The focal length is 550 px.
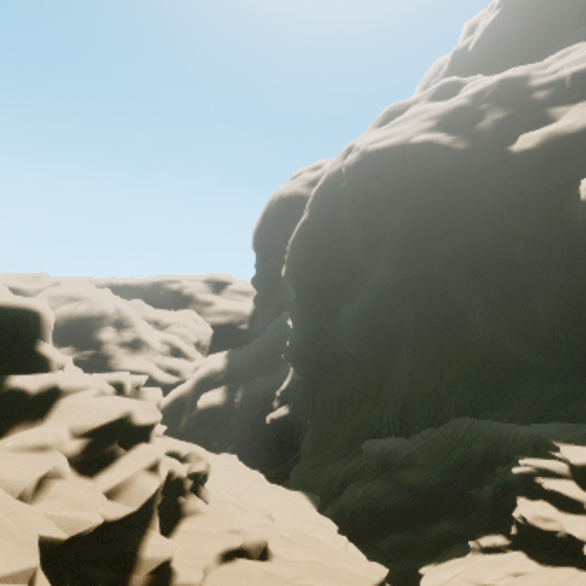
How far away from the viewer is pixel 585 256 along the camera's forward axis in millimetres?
25628

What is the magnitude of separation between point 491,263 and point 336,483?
17453 mm

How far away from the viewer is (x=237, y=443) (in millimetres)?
67200

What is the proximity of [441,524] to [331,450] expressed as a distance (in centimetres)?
2236

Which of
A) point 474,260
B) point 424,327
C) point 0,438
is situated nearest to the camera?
point 0,438

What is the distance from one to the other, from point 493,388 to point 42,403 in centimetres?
2572

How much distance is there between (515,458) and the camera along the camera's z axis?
19.6m

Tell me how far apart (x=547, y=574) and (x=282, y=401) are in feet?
162

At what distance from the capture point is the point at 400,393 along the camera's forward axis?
37146 millimetres

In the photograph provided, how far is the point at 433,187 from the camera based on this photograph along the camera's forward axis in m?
37.1

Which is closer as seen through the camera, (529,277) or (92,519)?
(92,519)

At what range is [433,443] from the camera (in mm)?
27235

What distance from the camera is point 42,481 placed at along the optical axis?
19.6 ft

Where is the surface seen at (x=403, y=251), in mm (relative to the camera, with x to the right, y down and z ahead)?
(7550, -2727, 36686)

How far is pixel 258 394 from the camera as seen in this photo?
69.5 meters

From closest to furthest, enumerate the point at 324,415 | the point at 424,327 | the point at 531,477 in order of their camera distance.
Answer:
the point at 531,477 < the point at 424,327 < the point at 324,415

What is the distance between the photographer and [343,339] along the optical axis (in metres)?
46.7

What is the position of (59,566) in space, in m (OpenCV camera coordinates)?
(-2.22, 2.63, 5.41)

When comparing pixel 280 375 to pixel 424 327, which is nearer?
pixel 424 327

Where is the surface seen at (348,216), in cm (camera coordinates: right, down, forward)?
(483, -630, 4636)

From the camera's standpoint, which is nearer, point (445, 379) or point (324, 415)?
point (445, 379)

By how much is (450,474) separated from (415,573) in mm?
5754

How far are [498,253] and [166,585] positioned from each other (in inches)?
1149
